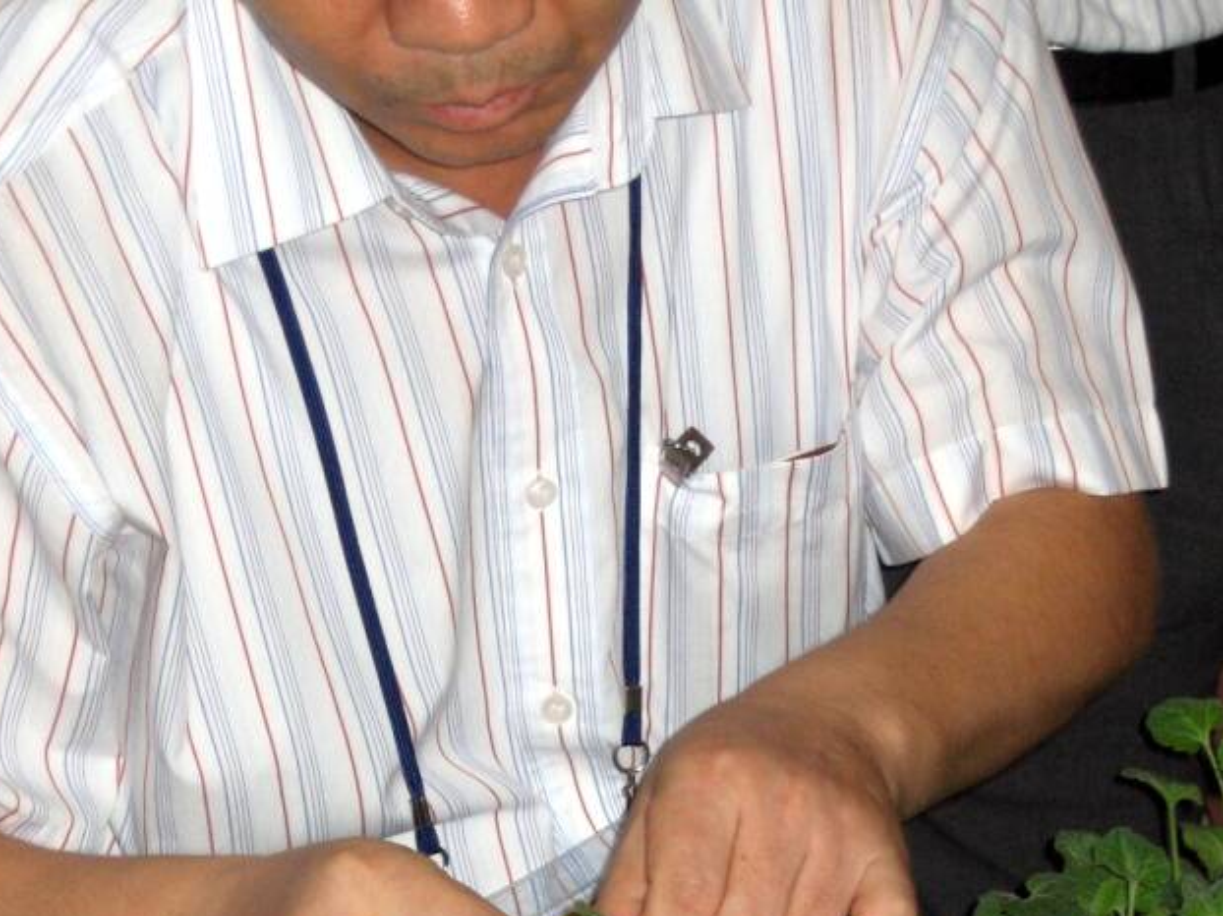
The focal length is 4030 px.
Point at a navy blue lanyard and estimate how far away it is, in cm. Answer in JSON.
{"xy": [360, 565], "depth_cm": 174.1}
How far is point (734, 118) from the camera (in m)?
1.80
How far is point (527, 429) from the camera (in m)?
1.75
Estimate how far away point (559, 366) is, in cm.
174.9
